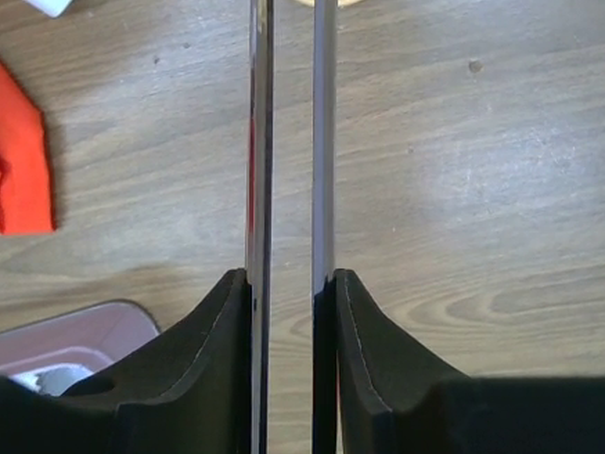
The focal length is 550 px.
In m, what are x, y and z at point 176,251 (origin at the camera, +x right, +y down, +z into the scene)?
(-0.070, 0.013, 0.305)

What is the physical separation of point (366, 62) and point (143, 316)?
19.0 cm

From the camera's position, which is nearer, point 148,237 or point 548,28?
point 548,28

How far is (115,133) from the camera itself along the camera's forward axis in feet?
0.929

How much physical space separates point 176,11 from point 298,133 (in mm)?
82

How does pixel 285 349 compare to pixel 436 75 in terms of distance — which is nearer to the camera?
pixel 436 75

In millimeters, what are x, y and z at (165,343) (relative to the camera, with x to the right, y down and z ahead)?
(-23, 20, 94)

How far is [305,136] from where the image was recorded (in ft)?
0.887

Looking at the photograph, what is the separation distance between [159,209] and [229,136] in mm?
58

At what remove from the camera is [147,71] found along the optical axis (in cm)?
26.8

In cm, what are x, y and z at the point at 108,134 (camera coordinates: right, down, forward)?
(-10.1, -4.8, 28.4)

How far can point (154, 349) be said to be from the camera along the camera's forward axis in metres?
0.091

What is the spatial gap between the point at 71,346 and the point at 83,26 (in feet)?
0.532

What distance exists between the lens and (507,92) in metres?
0.249

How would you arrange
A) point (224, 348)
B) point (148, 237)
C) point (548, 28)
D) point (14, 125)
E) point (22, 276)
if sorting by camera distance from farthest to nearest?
1. point (22, 276)
2. point (148, 237)
3. point (14, 125)
4. point (548, 28)
5. point (224, 348)

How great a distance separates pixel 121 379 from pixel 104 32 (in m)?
0.231

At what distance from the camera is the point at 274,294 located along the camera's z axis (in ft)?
1.009

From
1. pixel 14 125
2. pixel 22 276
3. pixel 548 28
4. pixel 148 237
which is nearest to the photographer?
pixel 548 28

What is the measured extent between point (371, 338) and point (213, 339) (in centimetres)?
2.7

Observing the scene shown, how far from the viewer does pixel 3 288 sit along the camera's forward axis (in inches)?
13.03

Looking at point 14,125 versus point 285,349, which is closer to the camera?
point 14,125

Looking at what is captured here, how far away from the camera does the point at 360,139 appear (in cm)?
26.7

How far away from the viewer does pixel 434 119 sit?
259mm
